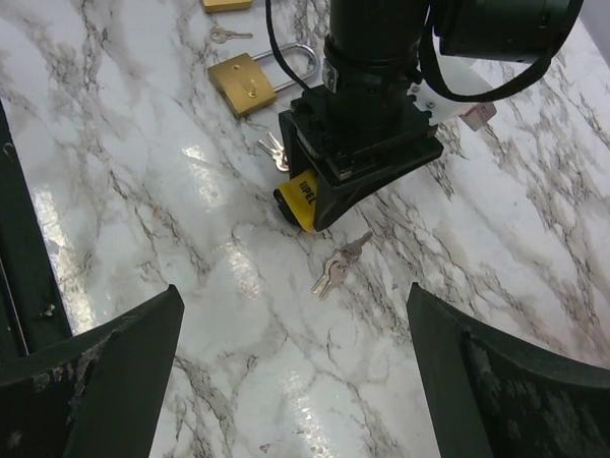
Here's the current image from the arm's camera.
1. Where does the key at x=220, y=35 sit laterally compared with the fingertips?
(A) right 8.4 centimeters
(B) left 8.4 centimeters
B
2. lateral offset of the padlock at x=240, y=80 from the gripper fingers?
(A) left 5.9 centimeters
(B) right 5.9 centimeters
A
3. With 60 centimeters more along my pointing direction, would I still be short of the padlock at x=240, y=80?
(A) No
(B) Yes
A
4. remaining end effector advance to the key at x=220, y=35?
(A) 35.3 centimeters
(B) 16.6 centimeters
A
